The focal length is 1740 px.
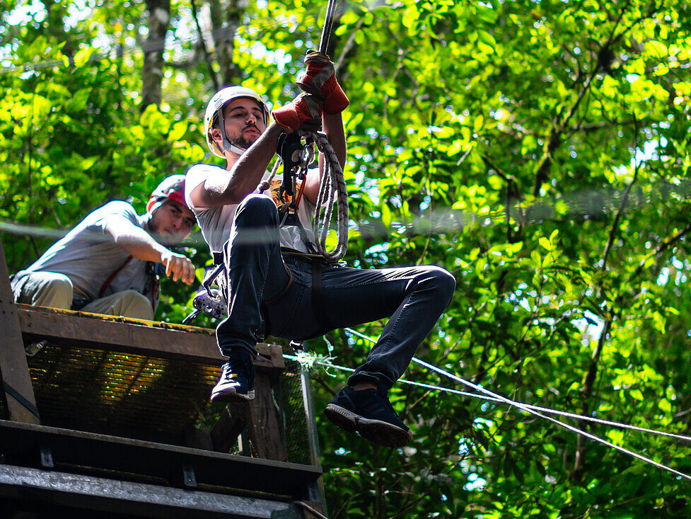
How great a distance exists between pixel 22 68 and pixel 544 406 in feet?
18.6

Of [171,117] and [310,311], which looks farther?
[171,117]

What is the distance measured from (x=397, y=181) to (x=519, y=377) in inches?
73.8

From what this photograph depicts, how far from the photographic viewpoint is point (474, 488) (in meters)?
14.3

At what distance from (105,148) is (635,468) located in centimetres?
739

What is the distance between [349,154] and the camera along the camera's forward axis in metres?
14.2

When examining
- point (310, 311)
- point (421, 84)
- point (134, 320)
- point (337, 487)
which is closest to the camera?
point (310, 311)

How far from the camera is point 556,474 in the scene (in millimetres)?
14431

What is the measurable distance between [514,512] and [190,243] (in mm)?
3349

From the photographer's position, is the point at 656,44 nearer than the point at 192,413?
No

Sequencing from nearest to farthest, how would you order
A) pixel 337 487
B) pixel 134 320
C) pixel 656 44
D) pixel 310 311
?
pixel 310 311, pixel 134 320, pixel 337 487, pixel 656 44

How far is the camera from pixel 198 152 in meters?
16.8

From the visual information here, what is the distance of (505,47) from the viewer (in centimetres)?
1806

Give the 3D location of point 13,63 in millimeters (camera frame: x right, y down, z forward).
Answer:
(-3453, -2035, 18125)

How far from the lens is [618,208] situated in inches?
652

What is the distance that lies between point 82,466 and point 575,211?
9140mm

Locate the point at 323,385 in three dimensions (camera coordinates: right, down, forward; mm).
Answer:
(-169, 973, 13463)

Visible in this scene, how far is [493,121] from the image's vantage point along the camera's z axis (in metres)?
16.1

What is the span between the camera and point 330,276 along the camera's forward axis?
725cm

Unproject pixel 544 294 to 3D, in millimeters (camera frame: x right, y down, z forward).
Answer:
(1679, 298, 14650)

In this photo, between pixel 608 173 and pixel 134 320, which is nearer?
pixel 134 320

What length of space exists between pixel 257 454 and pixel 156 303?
125 inches

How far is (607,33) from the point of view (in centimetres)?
1757
